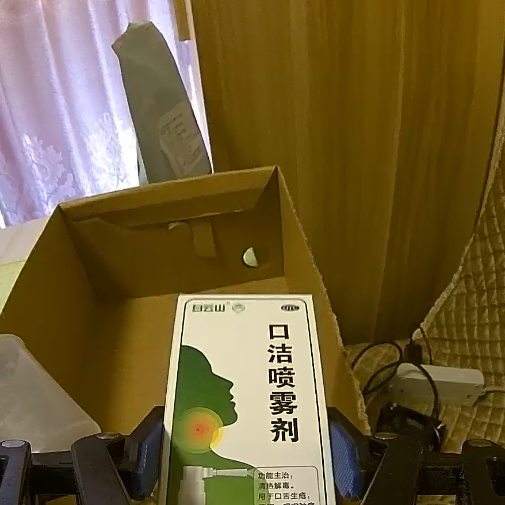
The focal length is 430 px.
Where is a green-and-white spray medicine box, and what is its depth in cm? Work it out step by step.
Position in the image: (248, 410)
Edge pixels: (165, 418), (327, 417)
Apparent size = √((327 − 165)² + (418 − 417)²) = 162 px
True size ≈ 4.8 cm
Distance = focal length × true size ÷ apparent size = 430 × 4.8 ÷ 162 = 12.7 cm
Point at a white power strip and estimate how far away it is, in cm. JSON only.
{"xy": [442, 383], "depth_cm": 64.6}
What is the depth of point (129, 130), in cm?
132.0
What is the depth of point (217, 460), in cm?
11.7
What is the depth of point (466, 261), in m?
0.680
